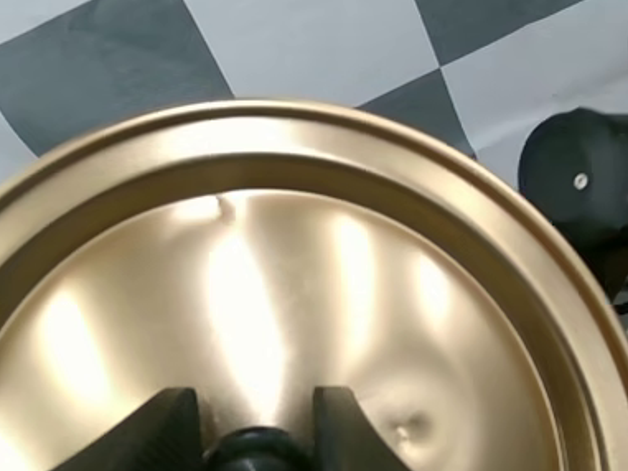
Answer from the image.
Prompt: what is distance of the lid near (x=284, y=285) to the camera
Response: around 14.9 cm

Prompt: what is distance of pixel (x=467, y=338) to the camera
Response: around 14.8 cm

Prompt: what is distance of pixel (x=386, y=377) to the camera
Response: around 14.7 cm

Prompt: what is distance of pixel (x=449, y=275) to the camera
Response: around 15.1 cm

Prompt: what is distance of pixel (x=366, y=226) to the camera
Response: around 15.2 cm

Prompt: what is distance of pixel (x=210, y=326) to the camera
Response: around 14.7 cm

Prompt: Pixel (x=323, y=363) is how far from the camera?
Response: around 14.6 cm

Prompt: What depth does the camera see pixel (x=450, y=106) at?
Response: around 53.1 cm

